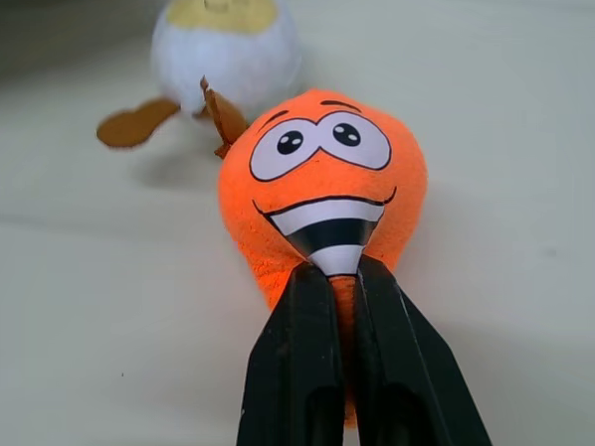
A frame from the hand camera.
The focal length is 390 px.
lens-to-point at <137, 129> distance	14.7 cm.
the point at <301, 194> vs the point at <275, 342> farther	The point at <301, 194>.
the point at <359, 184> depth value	9.8 cm.
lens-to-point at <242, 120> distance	14.9 cm.
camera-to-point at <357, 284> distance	8.4 cm.
